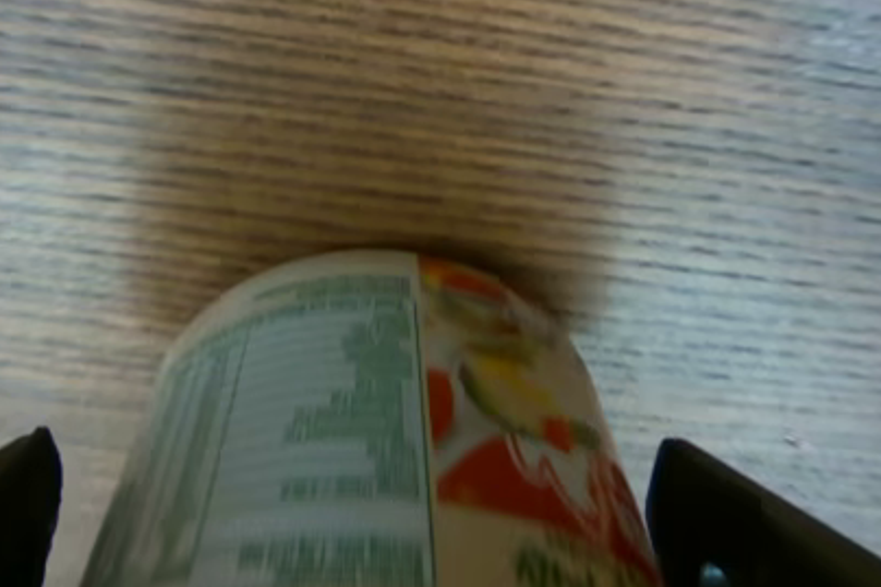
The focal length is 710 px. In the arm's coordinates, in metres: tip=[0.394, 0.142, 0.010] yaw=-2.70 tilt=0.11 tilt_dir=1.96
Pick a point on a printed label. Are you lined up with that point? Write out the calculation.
Printed label: pixel (339, 391)
Spot straight below the gripper: (353, 366)
Error right in the image ≈ -0.001 m
Error up in the image ≈ 0.025 m, after correcting for the viewing angle (in raw pixels, the point is below the landing spot)
Image right, in the arm's axes = (cos(yaw), sin(yaw)) = (cos(-2.70), sin(-2.70)) = (-0.904, -0.427)
Image up, in the arm's axes = (-sin(yaw), cos(yaw)) = (0.427, -0.904)
Move = error right × image right + error up × image up = -0.001 × (-0.904, -0.427) + 0.025 × (0.427, -0.904) = (0.012, -0.022) m
Goal = tip + move = (0.394, 0.142) + (0.012, -0.022) = (0.406, 0.120) m
Distance to move = √(0.012² + (-0.022)²) = 0.025 m
Lined up (within 0.02 m)? 0.025 ≥ 0.02, so no
